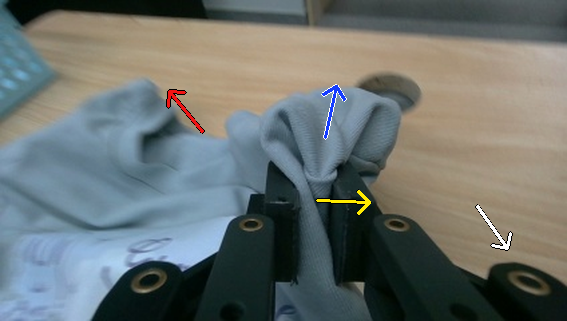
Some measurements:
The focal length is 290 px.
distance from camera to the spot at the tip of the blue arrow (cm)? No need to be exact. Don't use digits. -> Twenty-four centimetres
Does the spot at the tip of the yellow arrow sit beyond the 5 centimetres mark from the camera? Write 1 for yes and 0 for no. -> 1
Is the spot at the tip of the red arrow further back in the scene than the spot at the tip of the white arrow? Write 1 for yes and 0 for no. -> 1
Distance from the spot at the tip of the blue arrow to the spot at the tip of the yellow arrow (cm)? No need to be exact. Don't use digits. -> Eighteen centimetres
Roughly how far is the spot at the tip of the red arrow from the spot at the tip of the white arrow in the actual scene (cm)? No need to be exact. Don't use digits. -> Twenty-eight centimetres
